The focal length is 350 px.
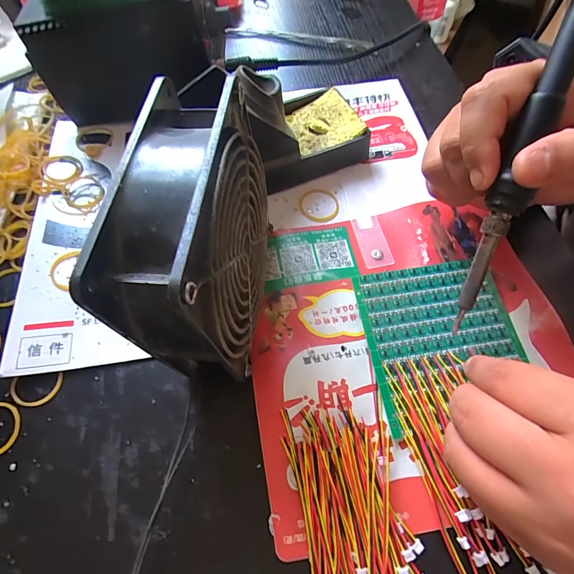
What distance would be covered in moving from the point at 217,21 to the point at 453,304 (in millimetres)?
306

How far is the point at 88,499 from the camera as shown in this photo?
0.192 m

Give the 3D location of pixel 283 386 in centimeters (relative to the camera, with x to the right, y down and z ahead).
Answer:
(-0.2, 6.0, 21.0)

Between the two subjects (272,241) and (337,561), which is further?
(272,241)

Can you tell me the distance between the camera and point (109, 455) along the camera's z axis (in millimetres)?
202

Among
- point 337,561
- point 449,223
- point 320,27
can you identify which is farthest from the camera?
point 320,27

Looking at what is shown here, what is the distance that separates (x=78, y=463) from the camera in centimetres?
20.0

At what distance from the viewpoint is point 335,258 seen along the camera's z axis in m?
0.254

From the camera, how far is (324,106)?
29.5 centimetres

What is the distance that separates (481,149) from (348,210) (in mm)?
114

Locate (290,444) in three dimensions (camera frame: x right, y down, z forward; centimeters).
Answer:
(0.2, 8.7, 19.5)

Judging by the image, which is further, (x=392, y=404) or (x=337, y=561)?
(x=392, y=404)

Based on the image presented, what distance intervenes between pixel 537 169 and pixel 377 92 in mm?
219

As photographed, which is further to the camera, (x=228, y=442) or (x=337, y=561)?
(x=228, y=442)

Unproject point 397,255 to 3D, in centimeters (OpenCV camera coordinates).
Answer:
(7.9, -2.3, 25.2)

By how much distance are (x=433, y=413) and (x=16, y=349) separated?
0.845 feet

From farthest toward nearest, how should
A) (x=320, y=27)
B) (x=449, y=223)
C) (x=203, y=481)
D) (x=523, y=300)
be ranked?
(x=320, y=27)
(x=449, y=223)
(x=523, y=300)
(x=203, y=481)

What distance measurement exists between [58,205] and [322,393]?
0.250m

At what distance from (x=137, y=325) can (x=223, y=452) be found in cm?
9.6

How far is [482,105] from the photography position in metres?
0.168

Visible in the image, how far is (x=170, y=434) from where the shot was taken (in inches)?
8.04

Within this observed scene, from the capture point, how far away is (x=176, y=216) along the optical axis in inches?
5.24

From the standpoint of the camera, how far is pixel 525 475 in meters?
0.134
